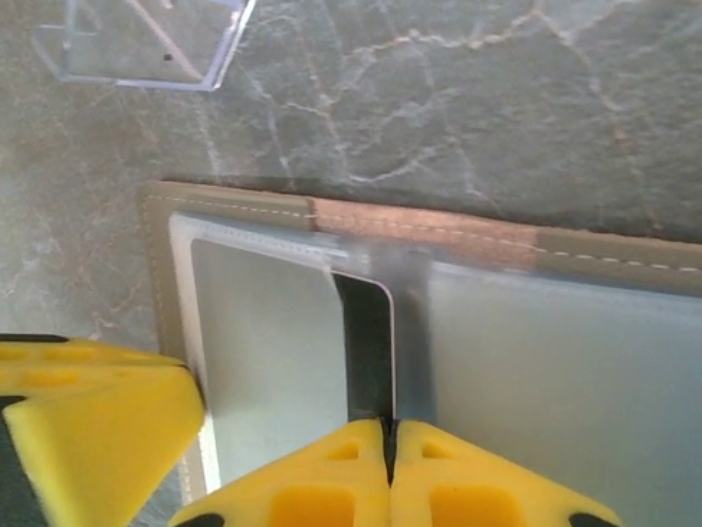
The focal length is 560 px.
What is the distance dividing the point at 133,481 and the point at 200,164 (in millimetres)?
67

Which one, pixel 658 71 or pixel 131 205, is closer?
pixel 658 71

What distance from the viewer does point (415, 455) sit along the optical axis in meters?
0.079

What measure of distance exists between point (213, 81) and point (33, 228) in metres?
0.114

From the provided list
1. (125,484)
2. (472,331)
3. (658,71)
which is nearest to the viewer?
(658,71)

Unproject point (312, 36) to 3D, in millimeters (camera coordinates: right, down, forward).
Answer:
(-6, -39, 95)

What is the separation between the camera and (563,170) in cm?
7.5

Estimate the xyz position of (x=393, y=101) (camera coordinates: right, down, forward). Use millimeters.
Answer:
(7, -26, 89)

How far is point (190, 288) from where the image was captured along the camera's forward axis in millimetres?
136

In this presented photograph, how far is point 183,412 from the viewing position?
0.132 metres

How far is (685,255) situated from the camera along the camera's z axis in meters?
0.067

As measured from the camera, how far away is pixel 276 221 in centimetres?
11.2

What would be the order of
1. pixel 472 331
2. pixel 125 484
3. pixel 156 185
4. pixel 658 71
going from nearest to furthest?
pixel 658 71 → pixel 472 331 → pixel 125 484 → pixel 156 185

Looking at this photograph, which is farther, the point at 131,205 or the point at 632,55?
the point at 131,205

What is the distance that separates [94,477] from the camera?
110 millimetres

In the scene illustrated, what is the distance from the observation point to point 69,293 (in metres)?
0.191

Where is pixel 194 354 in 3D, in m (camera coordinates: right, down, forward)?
(-0.038, 0.022, 0.142)

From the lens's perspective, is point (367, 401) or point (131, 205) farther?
point (131, 205)

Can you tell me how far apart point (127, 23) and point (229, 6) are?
35 millimetres

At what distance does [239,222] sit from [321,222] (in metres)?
0.023

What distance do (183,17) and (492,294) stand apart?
8.3cm

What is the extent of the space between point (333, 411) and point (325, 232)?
0.113 feet

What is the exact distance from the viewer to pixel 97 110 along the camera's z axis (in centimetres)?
14.6
